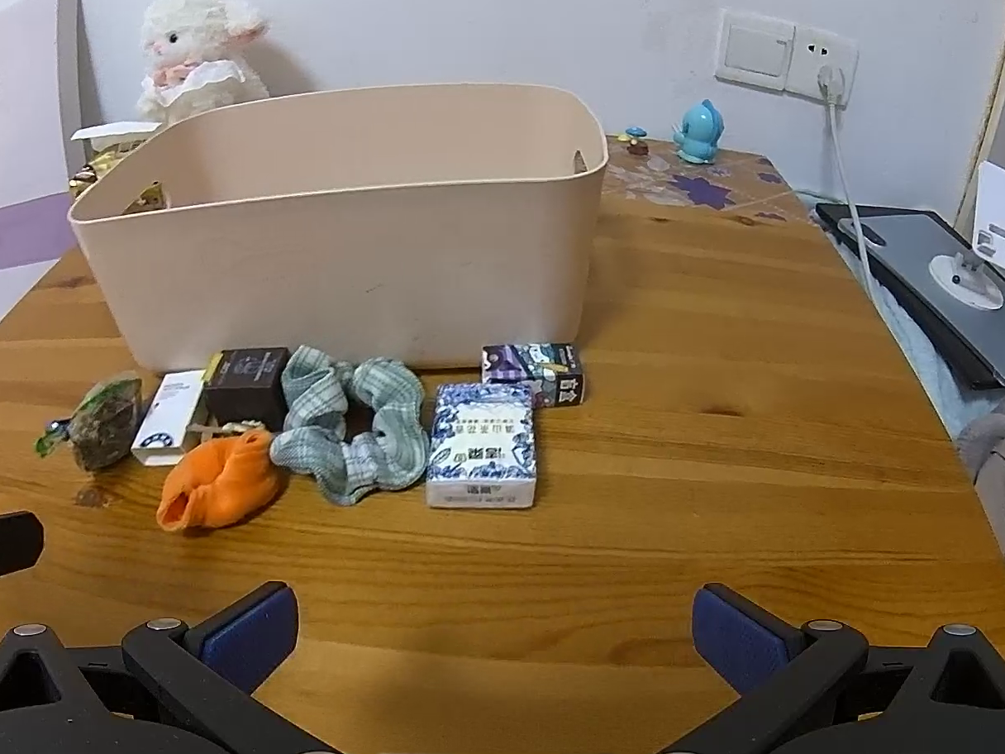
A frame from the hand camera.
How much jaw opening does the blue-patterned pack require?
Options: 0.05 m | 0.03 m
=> 0.05 m
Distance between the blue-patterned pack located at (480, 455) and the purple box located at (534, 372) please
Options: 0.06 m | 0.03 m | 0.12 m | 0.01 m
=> 0.06 m
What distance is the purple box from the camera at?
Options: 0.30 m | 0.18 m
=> 0.30 m
